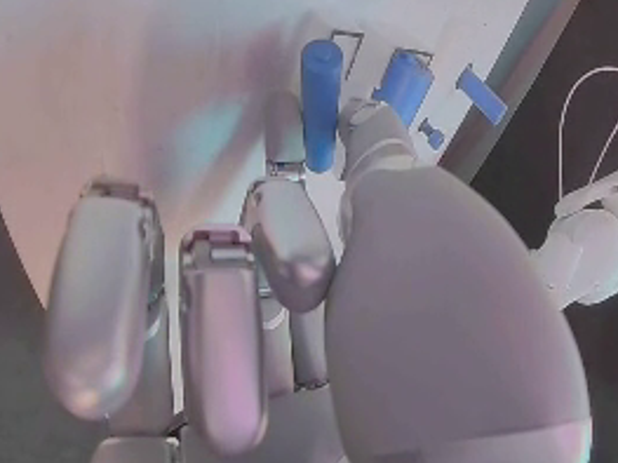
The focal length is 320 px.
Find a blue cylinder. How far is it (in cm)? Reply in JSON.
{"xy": [407, 81], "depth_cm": 14.2}
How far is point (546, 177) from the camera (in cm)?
65.8
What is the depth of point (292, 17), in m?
0.109
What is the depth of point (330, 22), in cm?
12.3
